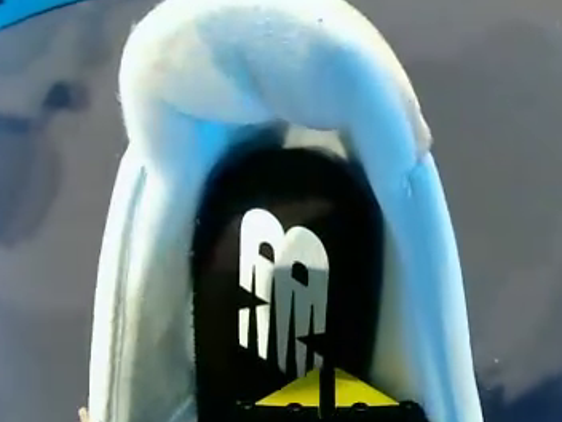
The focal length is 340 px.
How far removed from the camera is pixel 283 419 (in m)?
0.07

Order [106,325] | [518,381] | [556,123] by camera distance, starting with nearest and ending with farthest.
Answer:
[106,325], [518,381], [556,123]

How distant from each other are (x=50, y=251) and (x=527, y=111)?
0.29 m

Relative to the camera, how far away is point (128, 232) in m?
0.07

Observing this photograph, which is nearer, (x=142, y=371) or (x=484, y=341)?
(x=142, y=371)

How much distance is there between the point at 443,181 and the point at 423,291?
106 millimetres

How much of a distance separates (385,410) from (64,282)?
183 millimetres

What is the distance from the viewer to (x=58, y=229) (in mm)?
176

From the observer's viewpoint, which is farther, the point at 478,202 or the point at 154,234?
the point at 478,202

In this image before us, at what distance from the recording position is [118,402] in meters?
0.07

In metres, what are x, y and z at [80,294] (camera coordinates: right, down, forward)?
(-0.116, 0.043, 0.163)

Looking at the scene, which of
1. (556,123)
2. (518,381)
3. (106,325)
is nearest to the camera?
(106,325)

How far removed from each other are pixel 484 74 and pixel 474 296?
4.96 inches

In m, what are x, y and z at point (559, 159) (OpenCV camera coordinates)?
(0.151, -0.034, 0.138)

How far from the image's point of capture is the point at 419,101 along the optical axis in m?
0.16

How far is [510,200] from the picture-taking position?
0.453ft

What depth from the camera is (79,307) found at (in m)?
0.16

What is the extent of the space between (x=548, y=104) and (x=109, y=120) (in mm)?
267

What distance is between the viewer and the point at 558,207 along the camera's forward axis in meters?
0.13

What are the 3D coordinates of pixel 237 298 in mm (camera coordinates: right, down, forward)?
(-16, 31, 120)

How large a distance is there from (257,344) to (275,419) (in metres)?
0.05

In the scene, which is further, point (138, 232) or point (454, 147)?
point (454, 147)

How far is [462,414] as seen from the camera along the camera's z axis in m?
0.05
